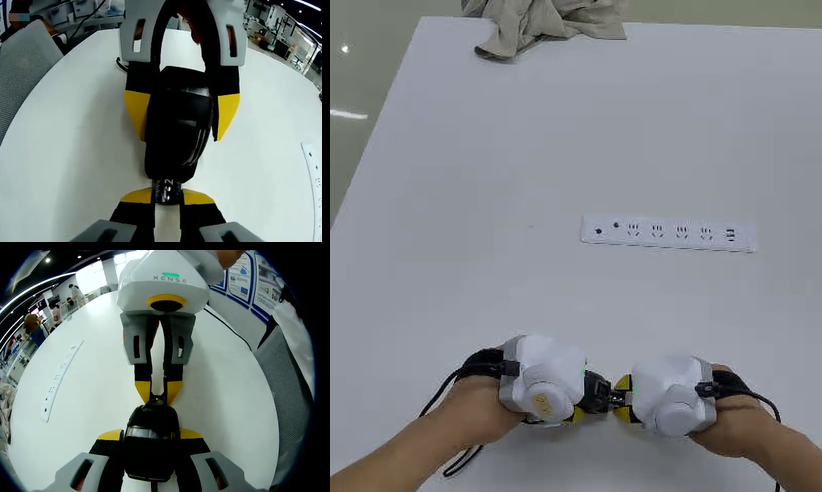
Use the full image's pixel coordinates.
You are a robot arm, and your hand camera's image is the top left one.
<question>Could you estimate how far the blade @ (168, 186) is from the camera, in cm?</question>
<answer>11.3 cm</answer>
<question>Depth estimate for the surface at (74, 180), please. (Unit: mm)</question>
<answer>122 mm</answer>
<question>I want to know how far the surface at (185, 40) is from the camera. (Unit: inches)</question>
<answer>14.4 in</answer>
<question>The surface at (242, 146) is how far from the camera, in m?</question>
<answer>0.159 m</answer>
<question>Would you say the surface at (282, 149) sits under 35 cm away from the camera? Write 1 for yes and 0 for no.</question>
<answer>1</answer>
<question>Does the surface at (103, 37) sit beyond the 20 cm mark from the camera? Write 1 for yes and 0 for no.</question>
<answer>1</answer>
